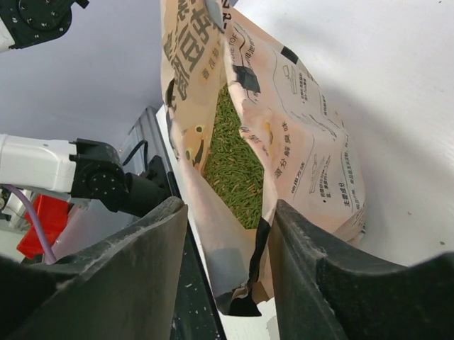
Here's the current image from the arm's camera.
How far left/right must the TCP travel to sit in line with the bag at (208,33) in cm? Answer: It's 1 centimetre left.
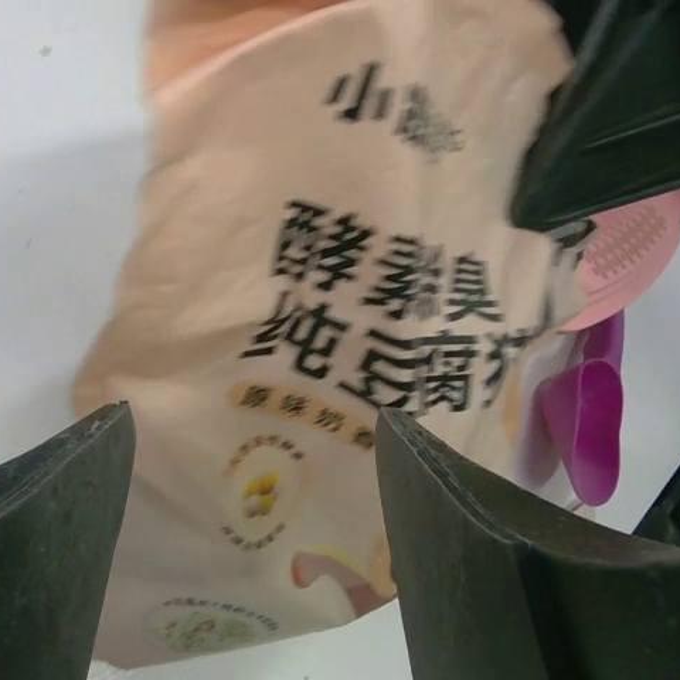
How far left/right must the TCP travel to sit in line with the bag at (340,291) in cm? Answer: It's 2 centimetres right.
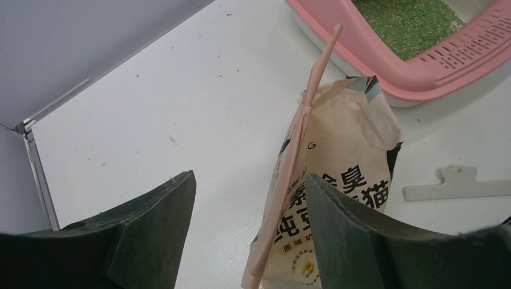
How far left/right must the TCP travel to sit in line with the bag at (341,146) in cm? Answer: It's 7 centimetres right.
